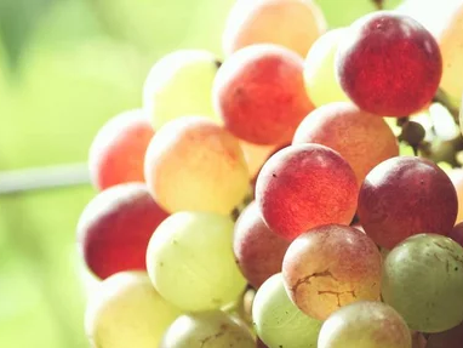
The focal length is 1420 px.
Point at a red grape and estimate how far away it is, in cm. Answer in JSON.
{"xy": [389, 64], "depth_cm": 24.7}
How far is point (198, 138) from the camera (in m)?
0.26
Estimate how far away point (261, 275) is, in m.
0.25
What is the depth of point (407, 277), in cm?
22.9
